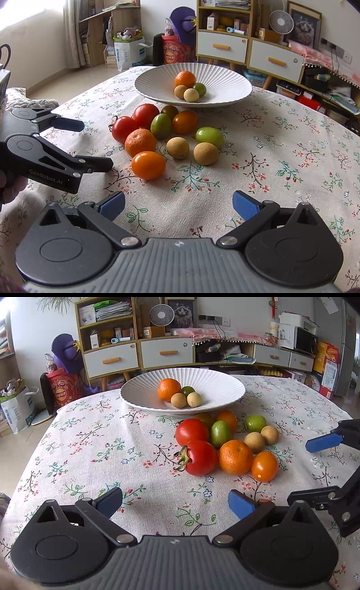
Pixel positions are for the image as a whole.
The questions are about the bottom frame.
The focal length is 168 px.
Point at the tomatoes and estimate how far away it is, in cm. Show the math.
Pixel: (200, 457)
Opposite edges: (180, 459), (217, 455)
Size in pixels = sqrt((217 - 180)^2 + (459 - 455)^2) = 37 px
Actual size ≈ 3.7 cm
Distance = focal length * actual size / size in pixels = 168 * 3.7 / 37 = 16.8 cm
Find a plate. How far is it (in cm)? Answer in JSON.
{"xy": [139, 387], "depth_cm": 28.3}
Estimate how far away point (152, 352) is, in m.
0.954
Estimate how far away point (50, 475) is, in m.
0.174
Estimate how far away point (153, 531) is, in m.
0.126
